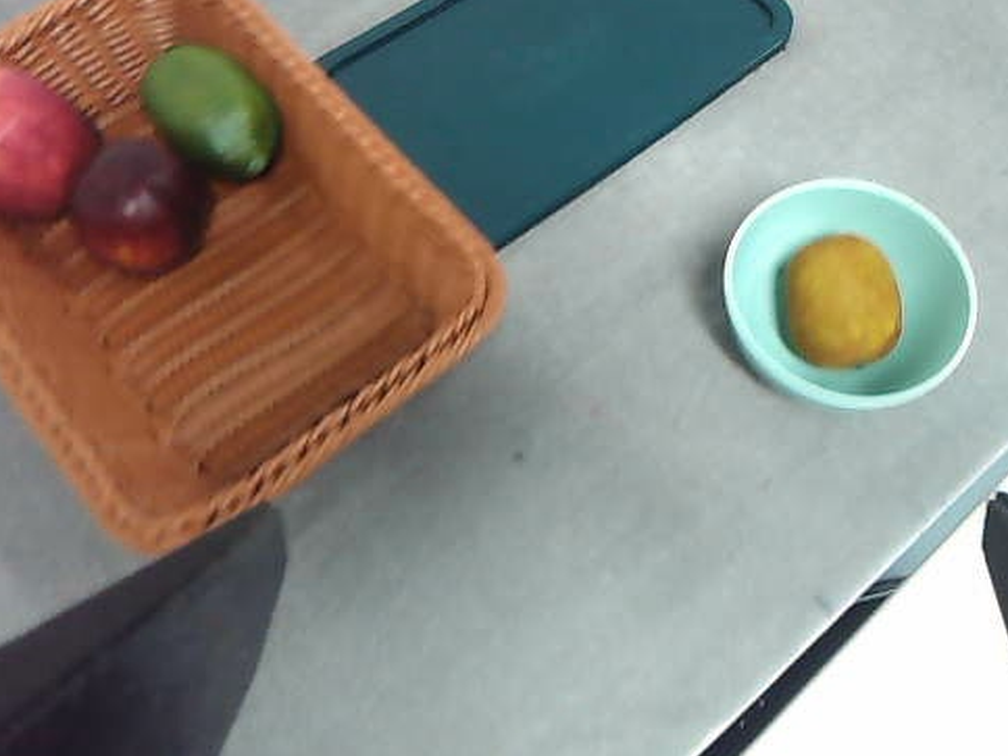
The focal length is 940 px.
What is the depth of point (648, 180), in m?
0.540
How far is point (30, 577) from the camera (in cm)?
42.6
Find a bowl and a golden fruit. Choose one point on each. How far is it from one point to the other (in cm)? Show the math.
Bowl: at (742, 286), depth ≈ 48.7 cm
Golden fruit: at (842, 298), depth ≈ 46.0 cm
Offset in the image plane ≈ 4.6 cm
Depth offset = 48.7 - 46.0 = 2.7 cm
Distance = √(offset in the image plane² + depth offset²) = √(4.6² + 2.7²) = 5.3 cm
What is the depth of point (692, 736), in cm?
41.2
